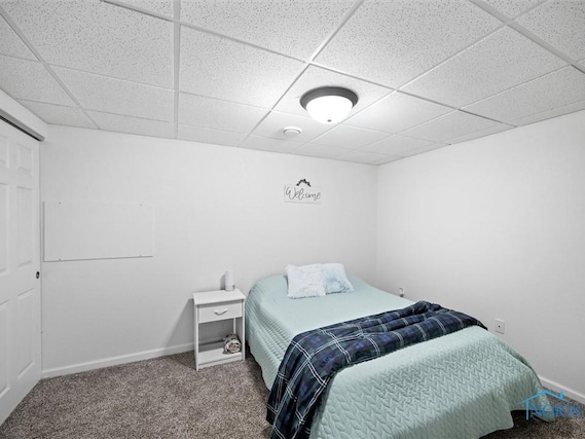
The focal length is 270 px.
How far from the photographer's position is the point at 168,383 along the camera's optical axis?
2.40m

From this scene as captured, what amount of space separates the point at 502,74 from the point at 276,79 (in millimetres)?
1344

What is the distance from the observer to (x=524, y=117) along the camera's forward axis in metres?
2.15

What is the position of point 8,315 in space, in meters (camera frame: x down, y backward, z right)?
(0.69, -2.06, -2.05)

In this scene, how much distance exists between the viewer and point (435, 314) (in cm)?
214

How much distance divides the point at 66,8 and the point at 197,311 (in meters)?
2.29

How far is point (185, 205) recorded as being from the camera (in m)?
2.98

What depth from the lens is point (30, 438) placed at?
1838 millimetres

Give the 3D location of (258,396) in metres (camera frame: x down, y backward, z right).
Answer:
(1.43, -2.20, -0.27)

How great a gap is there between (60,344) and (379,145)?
3700 mm

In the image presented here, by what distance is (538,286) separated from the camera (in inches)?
88.3

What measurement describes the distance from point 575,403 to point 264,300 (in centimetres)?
268

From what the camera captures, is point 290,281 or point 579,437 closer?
point 579,437

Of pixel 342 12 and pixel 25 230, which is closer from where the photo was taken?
pixel 342 12

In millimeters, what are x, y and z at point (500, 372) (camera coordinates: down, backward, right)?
(1010, -1719, 1372)

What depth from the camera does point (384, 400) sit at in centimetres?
145

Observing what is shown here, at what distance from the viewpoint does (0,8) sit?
115 centimetres

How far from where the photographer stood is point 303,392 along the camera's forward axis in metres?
1.55

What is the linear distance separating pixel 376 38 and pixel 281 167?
2.23 metres

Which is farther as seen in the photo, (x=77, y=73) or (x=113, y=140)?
(x=113, y=140)

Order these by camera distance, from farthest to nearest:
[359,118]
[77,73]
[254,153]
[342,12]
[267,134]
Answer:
[254,153]
[267,134]
[359,118]
[77,73]
[342,12]

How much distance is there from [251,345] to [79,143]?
8.28 feet

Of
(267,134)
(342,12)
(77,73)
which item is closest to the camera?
(342,12)
